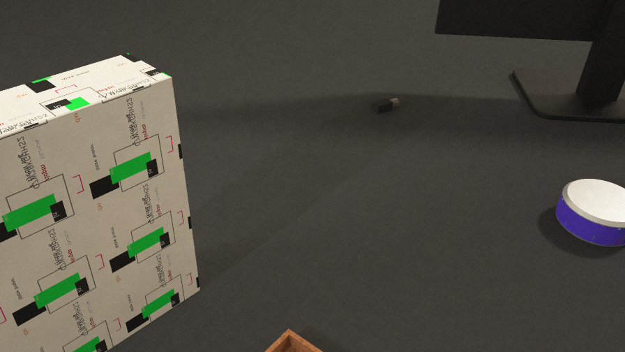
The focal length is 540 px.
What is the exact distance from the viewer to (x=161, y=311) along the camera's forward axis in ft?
1.599

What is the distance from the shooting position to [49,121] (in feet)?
1.097

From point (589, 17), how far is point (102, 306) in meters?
0.762

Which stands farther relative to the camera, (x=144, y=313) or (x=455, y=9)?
(x=455, y=9)

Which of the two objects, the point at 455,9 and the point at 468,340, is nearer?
the point at 468,340

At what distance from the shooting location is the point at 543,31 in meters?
0.814

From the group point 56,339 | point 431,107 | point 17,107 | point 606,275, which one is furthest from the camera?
point 431,107

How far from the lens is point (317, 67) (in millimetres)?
939

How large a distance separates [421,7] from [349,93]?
18.69 inches

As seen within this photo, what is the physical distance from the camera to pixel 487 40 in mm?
1066

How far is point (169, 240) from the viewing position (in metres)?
0.457

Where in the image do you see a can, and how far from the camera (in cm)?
(593, 211), 57.6 cm

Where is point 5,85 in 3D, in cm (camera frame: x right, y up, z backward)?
(-48.2, 14.2, -84.9)

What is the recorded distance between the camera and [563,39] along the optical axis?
32.23 inches

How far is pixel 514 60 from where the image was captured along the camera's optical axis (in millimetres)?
989

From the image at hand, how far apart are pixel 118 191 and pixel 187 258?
0.111m

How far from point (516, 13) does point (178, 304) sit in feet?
2.076

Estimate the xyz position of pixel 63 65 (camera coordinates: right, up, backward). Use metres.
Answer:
(-0.422, 0.187, -0.915)
